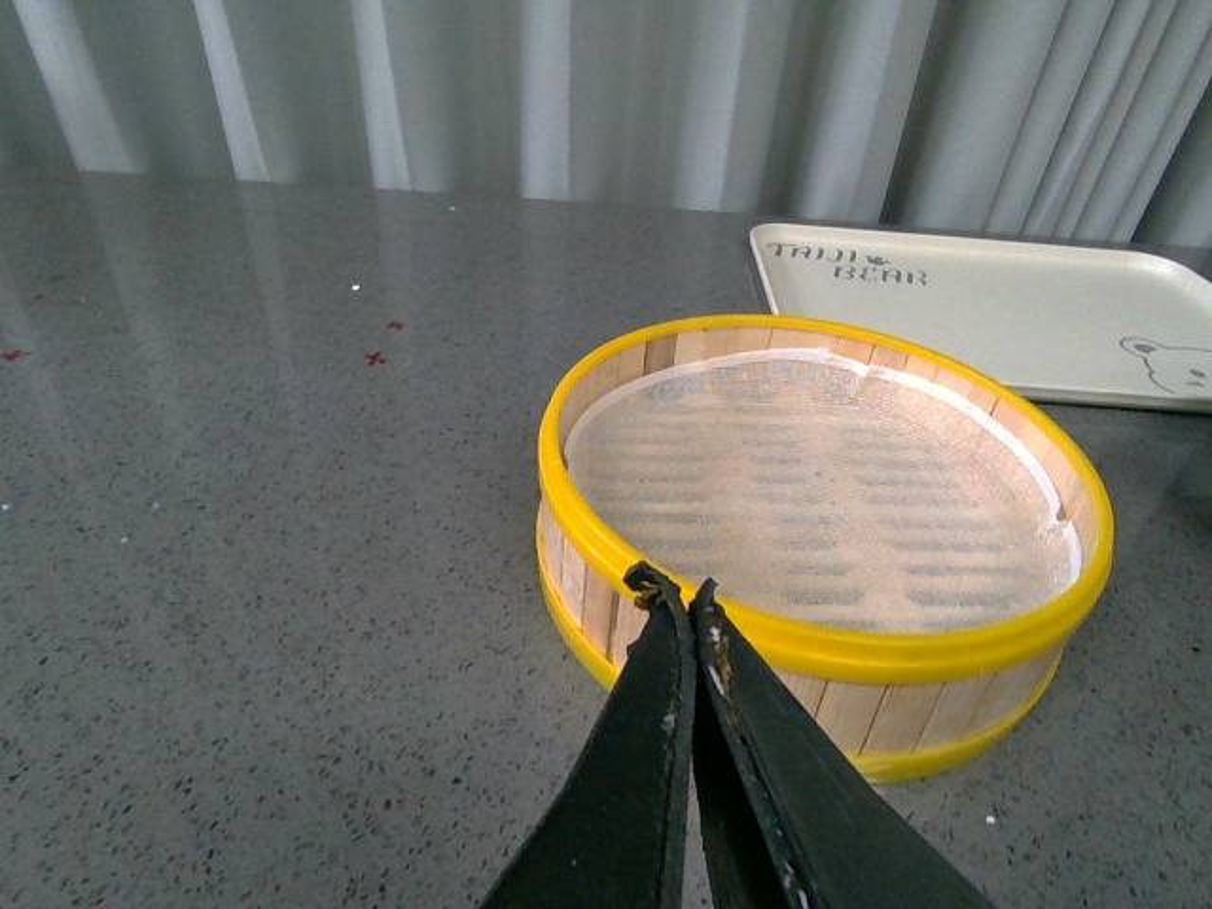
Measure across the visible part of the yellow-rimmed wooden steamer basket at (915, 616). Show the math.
Actual size ~ 19.1 cm
Edge pixels: (539, 435), (1076, 628)
Size in the image = sqrt((1076 - 539)**2 + (628 - 435)**2) = 571 px
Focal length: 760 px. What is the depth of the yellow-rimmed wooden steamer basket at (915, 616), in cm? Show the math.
Distance from the camera = focal length * actual size / size in the image = 760 * 19.1 / 571 = 25.4 cm
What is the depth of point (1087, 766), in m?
0.257
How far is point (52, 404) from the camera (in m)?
0.411
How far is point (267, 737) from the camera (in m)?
0.249
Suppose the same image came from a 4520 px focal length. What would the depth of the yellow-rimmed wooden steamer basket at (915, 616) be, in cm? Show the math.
Distance from the camera = focal length * actual size / size in the image = 4520 * 19.1 / 571 = 151.2 cm
